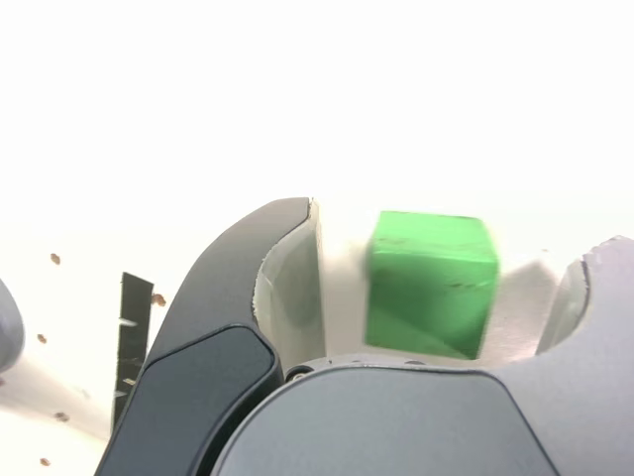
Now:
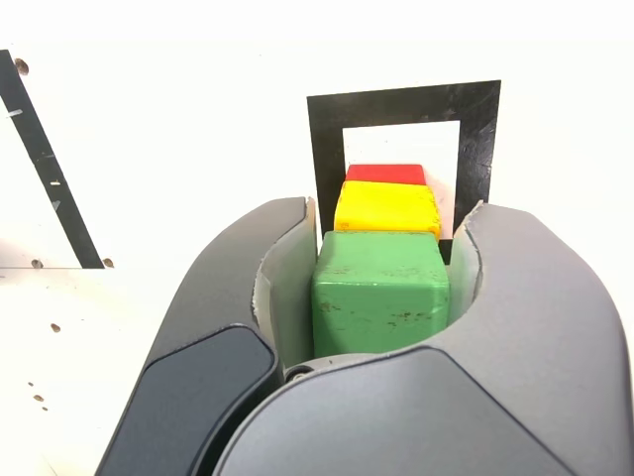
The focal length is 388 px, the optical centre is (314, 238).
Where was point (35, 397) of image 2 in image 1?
out of view
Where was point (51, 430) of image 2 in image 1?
out of view
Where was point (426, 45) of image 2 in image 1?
out of view
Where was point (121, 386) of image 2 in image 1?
out of view
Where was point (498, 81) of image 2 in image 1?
out of view
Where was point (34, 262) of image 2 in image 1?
[57, 414]
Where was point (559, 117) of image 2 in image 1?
out of view
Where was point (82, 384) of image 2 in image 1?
out of view
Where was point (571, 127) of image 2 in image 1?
out of view
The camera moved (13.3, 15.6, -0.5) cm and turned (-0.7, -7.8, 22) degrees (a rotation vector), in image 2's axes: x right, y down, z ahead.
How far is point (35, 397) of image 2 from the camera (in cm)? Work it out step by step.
Match in image 1: out of view, so can't triangulate
Depth by eye ≈ 39.2 cm
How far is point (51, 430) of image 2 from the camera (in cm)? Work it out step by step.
Match in image 1: out of view, so can't triangulate
Depth by eye ≈ 41.9 cm
